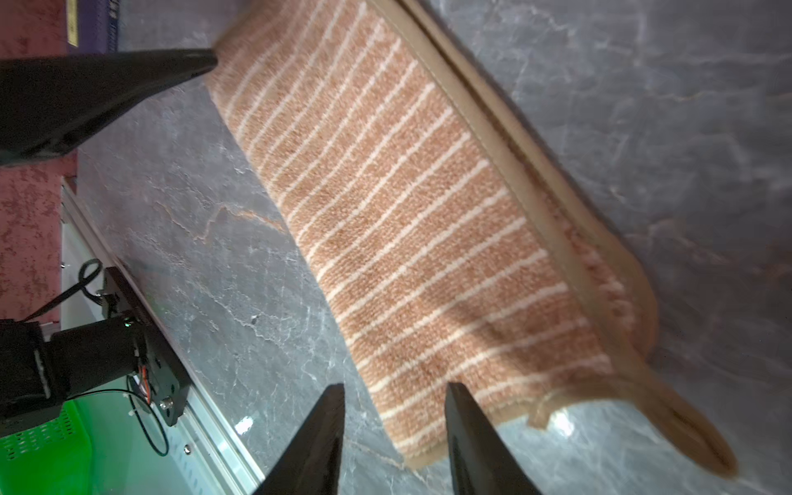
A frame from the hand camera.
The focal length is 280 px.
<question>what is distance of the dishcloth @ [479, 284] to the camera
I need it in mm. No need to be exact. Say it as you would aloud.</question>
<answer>one hundred twenty-six millimetres</answer>
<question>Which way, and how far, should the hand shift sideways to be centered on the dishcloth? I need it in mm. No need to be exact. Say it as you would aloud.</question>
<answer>thirty-nine millimetres right</answer>
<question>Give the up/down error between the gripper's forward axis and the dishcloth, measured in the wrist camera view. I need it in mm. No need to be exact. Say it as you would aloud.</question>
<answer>sixteen millimetres up</answer>
